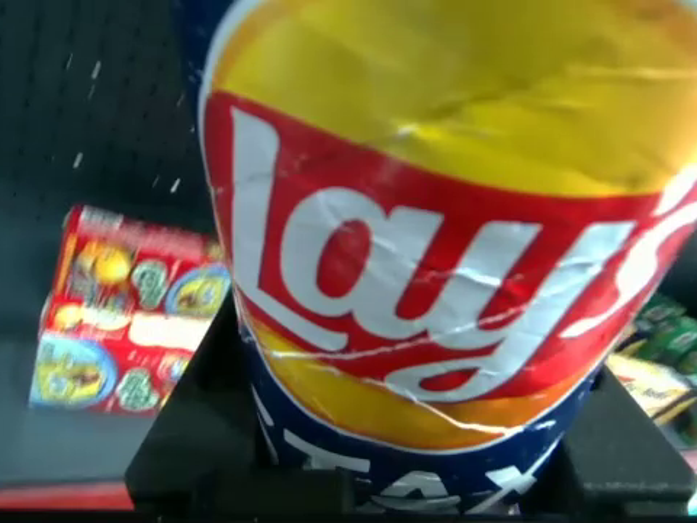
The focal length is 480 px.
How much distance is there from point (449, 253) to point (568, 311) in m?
0.016

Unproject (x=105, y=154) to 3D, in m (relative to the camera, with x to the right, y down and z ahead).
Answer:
(-0.241, -0.106, 0.473)

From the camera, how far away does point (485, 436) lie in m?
0.066

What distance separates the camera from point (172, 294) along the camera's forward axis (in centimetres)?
44.6

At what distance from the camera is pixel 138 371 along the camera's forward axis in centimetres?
35.3

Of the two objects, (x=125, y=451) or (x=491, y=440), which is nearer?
(x=491, y=440)

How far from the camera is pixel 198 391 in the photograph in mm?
83

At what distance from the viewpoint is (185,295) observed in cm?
45.1

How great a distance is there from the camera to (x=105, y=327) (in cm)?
33.5

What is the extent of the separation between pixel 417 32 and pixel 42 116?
0.499 meters

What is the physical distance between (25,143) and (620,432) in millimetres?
522

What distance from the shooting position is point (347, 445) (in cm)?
6.8

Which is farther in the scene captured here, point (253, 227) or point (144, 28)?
point (144, 28)

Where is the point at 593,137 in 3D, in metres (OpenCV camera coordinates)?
(0.022, -0.011, 0.043)

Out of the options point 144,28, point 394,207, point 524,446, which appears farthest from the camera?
point 144,28

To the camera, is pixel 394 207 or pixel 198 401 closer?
pixel 394 207

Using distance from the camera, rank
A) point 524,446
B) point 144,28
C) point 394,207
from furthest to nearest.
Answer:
point 144,28 → point 524,446 → point 394,207

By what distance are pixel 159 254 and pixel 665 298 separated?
868mm

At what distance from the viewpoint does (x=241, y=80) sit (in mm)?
47

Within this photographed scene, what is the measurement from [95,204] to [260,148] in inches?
20.62

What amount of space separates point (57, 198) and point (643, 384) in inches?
27.54

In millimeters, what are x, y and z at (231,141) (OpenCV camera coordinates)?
(-12, -13, 51)

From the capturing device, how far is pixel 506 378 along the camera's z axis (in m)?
0.060
